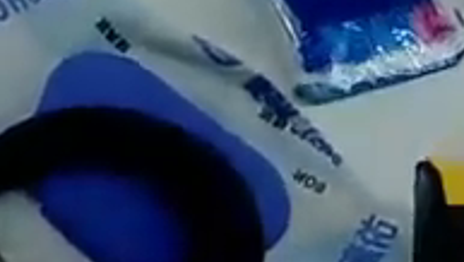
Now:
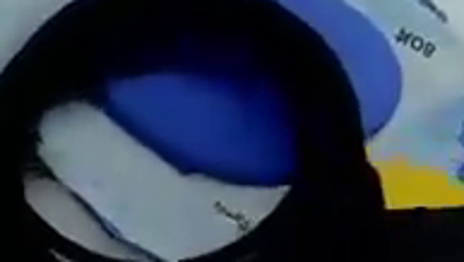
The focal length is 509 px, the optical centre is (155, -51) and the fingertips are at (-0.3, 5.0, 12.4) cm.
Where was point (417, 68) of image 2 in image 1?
[306, 203]
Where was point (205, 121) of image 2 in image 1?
[121, 229]
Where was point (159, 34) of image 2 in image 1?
[92, 157]
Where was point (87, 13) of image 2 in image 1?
[36, 131]
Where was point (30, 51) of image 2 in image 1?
out of view
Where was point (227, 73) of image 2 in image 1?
[143, 193]
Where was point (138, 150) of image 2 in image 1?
[65, 245]
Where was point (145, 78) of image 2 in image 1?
[77, 186]
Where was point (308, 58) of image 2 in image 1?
[210, 190]
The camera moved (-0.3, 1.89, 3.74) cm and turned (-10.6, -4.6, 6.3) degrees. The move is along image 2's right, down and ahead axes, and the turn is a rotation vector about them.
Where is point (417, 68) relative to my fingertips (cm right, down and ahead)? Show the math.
In image 1: (306, 203)
Lens distortion: too large to triangulate
Depth ≈ 14.9 cm
Right of the camera ≈ 8.7 cm
Down from the camera ≈ 4.0 cm
Offset = (right, down, depth) − fingertips = (8.7, 4.0, 14.9) − (-0.3, 5.0, 12.4) = (9.0, -1.0, 2.5) cm
Between the fingers? no
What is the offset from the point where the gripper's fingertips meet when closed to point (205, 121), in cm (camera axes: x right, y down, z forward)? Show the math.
In image 1: (121, 229)
Lens distortion: too large to triangulate
Depth ≈ 13.5 cm
Right of the camera ≈ 1.4 cm
Down from the camera ≈ 4.8 cm
Offset = (right, down, depth) − fingertips = (1.4, 4.8, 13.5) − (-0.3, 5.0, 12.4) = (1.7, -0.2, 1.1) cm
Between the fingers? maybe
